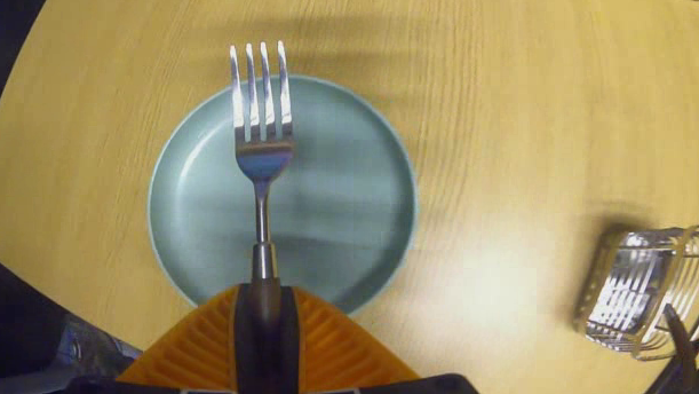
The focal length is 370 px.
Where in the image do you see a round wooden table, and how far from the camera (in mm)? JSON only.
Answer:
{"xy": [502, 96], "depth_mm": 272}

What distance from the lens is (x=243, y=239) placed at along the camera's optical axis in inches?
11.00

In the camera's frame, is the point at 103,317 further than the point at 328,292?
Yes

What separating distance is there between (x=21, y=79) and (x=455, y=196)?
547 mm

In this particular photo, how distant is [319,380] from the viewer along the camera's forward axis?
0.270 feet

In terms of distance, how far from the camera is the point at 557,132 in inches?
10.39

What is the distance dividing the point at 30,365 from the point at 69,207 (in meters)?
0.95

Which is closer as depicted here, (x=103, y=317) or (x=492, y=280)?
(x=492, y=280)

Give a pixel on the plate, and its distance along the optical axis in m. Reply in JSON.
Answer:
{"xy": [347, 222], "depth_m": 0.272}

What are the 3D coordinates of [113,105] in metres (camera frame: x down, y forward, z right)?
(-0.100, 0.311, -0.234)

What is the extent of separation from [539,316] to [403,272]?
0.12 metres

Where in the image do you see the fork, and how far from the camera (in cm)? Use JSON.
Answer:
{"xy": [262, 138], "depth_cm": 16.1}

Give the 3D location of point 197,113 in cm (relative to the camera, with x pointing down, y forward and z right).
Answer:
(-7.3, 26.8, -11.8)

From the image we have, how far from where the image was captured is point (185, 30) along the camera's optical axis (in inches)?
12.29

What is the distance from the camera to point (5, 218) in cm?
31.7

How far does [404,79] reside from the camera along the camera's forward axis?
0.28 metres

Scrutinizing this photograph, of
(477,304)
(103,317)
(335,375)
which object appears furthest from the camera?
(103,317)

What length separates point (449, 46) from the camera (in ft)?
0.92

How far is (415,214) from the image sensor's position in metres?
0.25

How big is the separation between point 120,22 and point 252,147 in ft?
1.11

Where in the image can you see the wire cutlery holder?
(650, 289)
